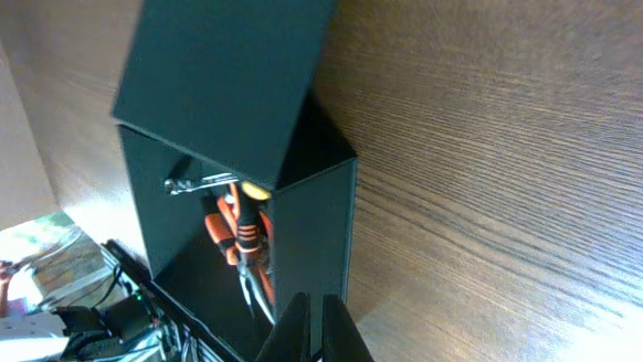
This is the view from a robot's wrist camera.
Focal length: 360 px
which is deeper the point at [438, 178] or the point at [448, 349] The point at [448, 349].
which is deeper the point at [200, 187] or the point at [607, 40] The point at [200, 187].
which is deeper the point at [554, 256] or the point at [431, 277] The point at [431, 277].
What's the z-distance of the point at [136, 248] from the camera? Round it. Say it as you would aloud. Sixty-four centimetres.
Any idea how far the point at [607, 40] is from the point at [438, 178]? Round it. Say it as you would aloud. Ten centimetres.
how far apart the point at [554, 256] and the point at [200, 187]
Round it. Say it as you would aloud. Twenty-nine centimetres.
